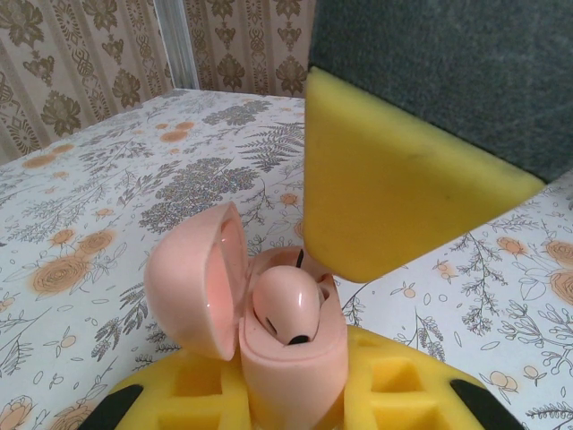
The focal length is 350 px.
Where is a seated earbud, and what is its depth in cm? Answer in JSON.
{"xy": [285, 291], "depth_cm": 6.3}
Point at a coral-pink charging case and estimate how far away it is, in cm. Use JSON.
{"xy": [201, 275], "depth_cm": 5.7}
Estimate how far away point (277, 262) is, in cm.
8.3
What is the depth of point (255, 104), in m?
0.616
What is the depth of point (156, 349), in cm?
22.5
